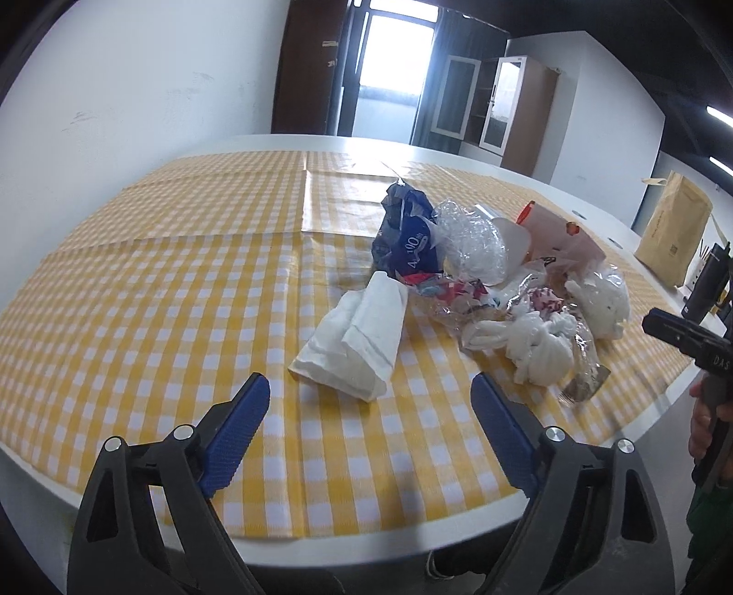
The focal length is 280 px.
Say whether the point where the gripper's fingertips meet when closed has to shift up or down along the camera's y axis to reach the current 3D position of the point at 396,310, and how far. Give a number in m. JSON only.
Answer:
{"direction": "up", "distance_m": 0.031}

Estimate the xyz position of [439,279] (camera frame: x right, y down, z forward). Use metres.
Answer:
(0.049, -0.017, 0.192)

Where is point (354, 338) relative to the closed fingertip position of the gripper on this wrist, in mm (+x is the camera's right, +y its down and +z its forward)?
(-7, -17, 7)

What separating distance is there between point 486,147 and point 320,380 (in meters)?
2.940

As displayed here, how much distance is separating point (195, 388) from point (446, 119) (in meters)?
3.544

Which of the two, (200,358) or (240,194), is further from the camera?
(240,194)

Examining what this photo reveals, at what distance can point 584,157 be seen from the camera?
1.792 m

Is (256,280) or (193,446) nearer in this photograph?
(193,446)

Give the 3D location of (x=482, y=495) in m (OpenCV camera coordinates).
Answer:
(0.058, 0.100, 0.112)

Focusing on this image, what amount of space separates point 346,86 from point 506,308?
347.3cm

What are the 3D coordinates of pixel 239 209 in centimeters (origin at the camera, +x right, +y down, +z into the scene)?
(-16.6, -12.1, 31.9)

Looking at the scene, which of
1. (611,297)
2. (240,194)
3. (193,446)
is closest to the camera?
(193,446)

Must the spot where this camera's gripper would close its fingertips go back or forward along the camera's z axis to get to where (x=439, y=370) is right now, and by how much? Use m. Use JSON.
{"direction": "forward", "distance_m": 0.046}

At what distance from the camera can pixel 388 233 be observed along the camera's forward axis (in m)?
0.218

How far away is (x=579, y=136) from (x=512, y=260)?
2.695 metres

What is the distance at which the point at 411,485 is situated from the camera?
0.381 ft

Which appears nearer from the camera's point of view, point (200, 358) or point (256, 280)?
point (200, 358)

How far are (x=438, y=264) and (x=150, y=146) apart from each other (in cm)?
78.4

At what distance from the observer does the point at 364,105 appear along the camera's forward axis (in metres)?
2.869

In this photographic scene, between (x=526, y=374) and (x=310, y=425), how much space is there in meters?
0.140

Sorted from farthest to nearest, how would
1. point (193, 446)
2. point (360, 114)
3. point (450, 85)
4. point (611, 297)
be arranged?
point (360, 114) > point (450, 85) > point (611, 297) > point (193, 446)

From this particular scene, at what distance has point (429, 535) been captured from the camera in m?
0.096

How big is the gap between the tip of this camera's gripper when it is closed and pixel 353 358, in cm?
1.5

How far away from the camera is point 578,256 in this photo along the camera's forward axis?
23.3 cm

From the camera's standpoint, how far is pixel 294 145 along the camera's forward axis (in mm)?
715

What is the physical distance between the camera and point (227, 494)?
9.5cm

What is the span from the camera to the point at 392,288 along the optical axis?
0.595 ft
